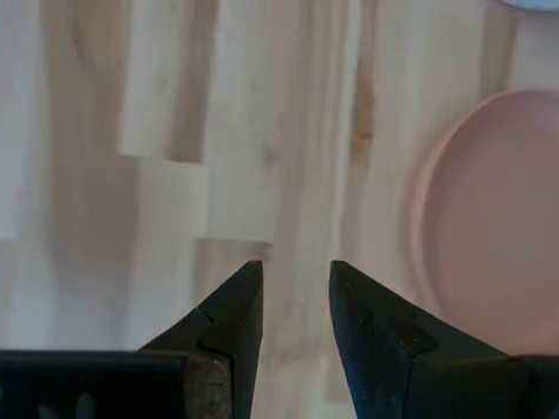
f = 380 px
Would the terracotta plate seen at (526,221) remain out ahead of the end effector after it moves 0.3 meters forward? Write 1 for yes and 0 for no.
0
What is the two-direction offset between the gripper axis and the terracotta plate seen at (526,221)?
0.181 meters to the right, 0.045 meters down
